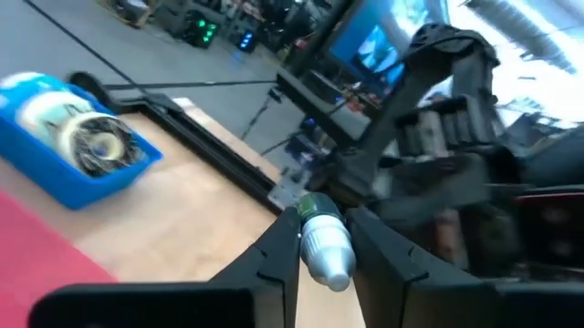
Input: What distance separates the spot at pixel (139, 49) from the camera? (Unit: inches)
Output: 120.8 inches
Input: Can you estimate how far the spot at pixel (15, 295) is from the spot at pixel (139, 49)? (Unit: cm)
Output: 344.7 centimetres
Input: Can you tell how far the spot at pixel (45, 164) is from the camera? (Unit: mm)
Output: 281 millimetres
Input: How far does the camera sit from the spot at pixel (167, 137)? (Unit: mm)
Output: 521 millimetres
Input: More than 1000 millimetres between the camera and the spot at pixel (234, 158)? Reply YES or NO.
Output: NO
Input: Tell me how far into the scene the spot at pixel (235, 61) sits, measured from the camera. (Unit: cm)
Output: 521.5 centimetres
